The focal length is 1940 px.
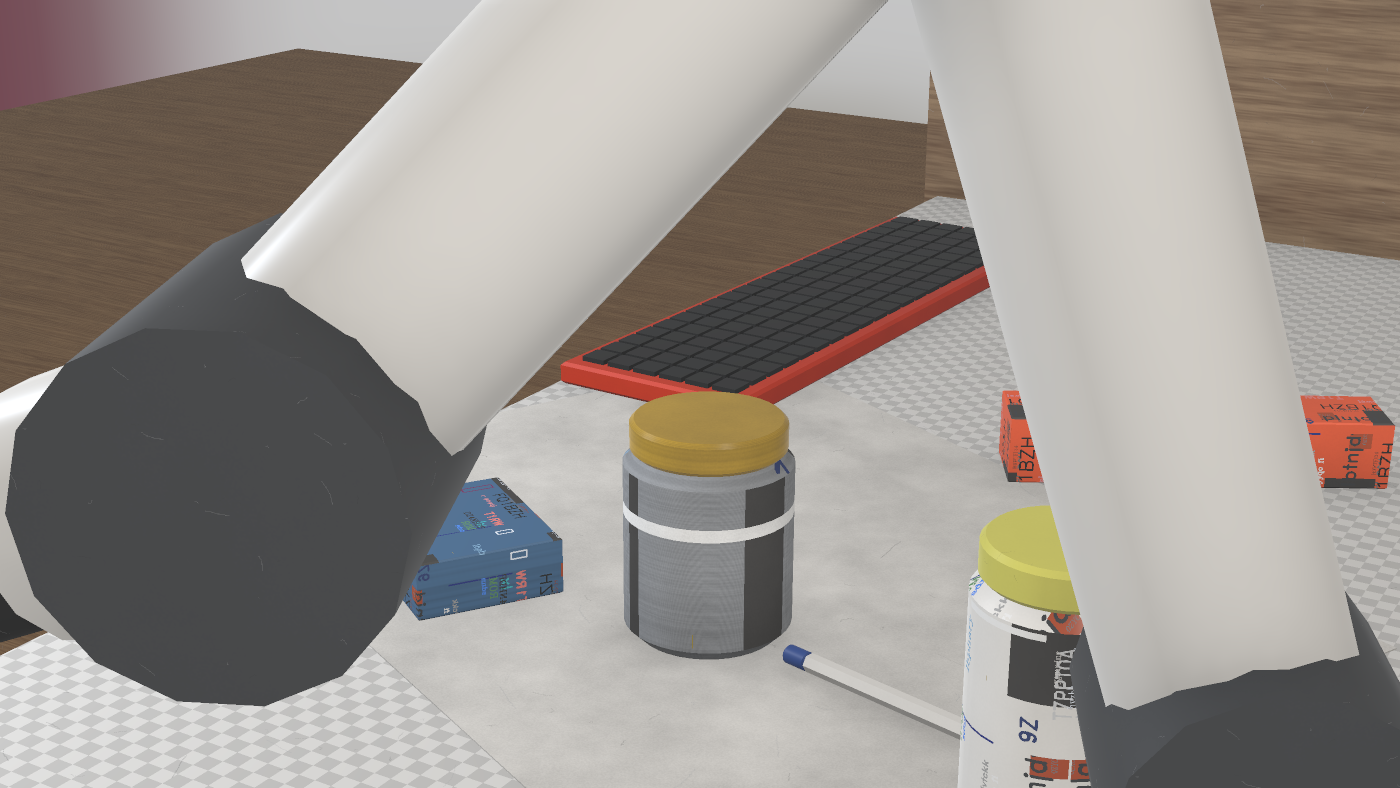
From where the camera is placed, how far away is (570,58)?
0.445 meters

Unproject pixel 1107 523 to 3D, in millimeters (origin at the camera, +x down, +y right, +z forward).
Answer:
(34, 107, 511)

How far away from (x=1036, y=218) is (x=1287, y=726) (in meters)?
0.147

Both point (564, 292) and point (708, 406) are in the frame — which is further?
point (708, 406)

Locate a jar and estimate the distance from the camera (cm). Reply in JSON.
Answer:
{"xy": [708, 524], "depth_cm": 82.3}

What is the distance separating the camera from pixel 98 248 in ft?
14.784

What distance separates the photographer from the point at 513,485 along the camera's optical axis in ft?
3.409

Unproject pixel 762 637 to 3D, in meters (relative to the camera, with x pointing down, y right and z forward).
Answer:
(0.107, 0.027, 0.851)

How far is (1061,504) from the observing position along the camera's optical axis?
0.526 m

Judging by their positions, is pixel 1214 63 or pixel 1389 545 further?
pixel 1389 545

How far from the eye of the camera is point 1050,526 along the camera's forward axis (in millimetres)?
664

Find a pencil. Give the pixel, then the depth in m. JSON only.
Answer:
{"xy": [874, 690], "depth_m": 0.812}

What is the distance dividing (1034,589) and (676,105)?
0.253 meters

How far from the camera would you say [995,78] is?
47.3 cm

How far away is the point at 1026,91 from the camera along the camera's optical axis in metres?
0.470

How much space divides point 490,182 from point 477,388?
51mm

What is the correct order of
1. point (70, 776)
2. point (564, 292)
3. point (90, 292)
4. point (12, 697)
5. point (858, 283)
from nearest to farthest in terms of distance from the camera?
point (564, 292) < point (70, 776) < point (12, 697) < point (858, 283) < point (90, 292)

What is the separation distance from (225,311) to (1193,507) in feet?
0.808

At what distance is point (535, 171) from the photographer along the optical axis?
1.464 ft
